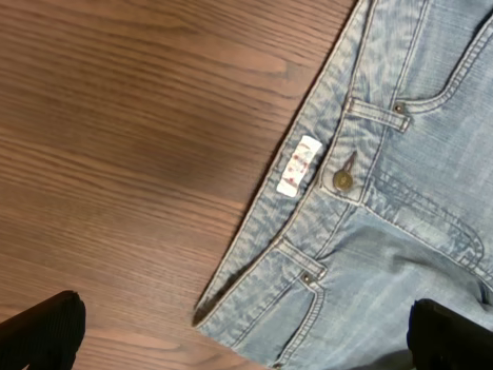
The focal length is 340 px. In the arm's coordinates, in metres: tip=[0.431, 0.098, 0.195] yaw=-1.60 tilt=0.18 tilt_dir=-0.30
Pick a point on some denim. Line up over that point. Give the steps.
Denim: pixel (445, 96)
Where the gripper would land: (236, 163)
Gap right in the picture ≈ 0.170 m
Gap up in the picture ≈ 0.058 m
Picture right, in the arm's axes = (cos(yaw), sin(yaw)) = (cos(-1.60), sin(-1.60)) = (-0.029, -1.000)
Picture up, in the arm's axes = (-sin(yaw), cos(yaw)) = (1.000, -0.029)
Move = gap right × picture right + gap up × picture up = 0.170 × (-0.029, -1.000) + 0.058 × (1.000, -0.029) = (0.053, -0.172) m
New position = tip + move = (0.431, 0.098) + (0.053, -0.172) = (0.484, -0.074) m
Length of the move = √(0.053² + (-0.172)²) = 0.180 m
Lined up before moving (within 0.02 m)? 0.180 ≥ 0.02, so no
